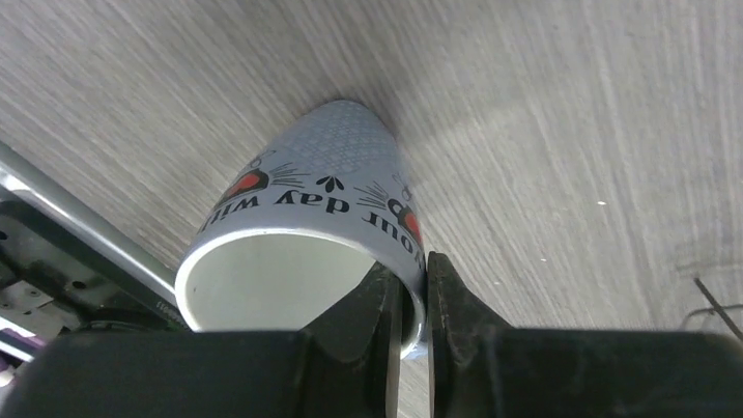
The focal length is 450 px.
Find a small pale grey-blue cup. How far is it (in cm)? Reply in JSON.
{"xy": [313, 176], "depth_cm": 12.3}
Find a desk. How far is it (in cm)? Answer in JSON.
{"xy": [601, 57], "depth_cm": 17.6}
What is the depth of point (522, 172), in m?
0.21
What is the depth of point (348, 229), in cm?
11.1
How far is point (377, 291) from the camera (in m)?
0.10
